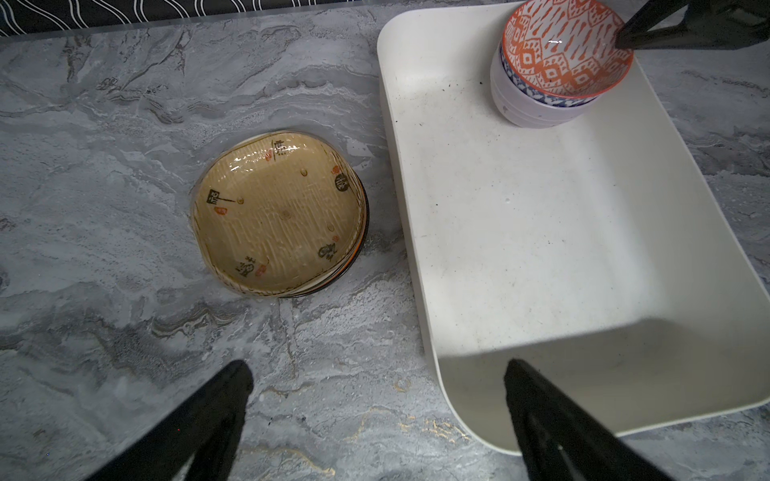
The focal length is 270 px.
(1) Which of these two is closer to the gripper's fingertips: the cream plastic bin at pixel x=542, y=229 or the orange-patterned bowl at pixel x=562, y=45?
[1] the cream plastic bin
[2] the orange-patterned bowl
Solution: 1
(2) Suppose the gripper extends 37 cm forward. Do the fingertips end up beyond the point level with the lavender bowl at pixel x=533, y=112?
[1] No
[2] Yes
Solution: 2
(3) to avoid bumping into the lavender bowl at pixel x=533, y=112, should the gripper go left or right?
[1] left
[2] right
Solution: 1
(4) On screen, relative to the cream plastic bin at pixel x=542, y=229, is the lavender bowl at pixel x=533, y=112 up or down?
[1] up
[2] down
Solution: 1
